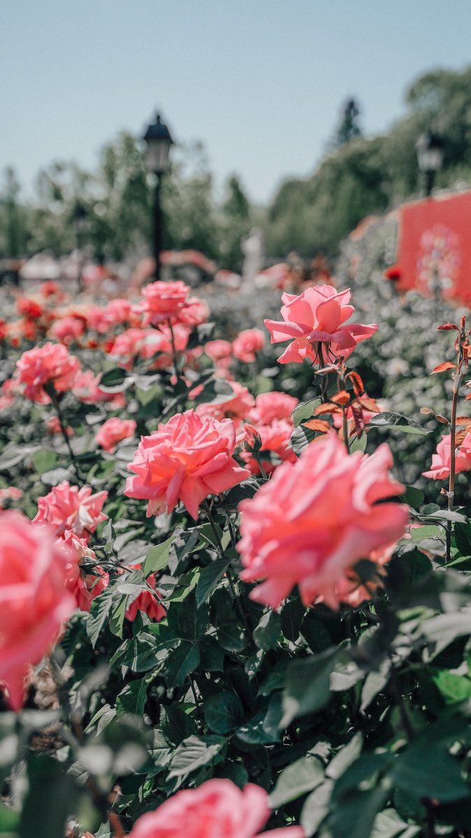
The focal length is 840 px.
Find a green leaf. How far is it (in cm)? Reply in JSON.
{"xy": [307, 685], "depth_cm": 48.7}
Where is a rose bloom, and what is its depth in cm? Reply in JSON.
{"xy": [318, 522], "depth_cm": 47.2}
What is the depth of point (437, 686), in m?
0.561
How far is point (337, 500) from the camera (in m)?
0.471
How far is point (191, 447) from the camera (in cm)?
66.6
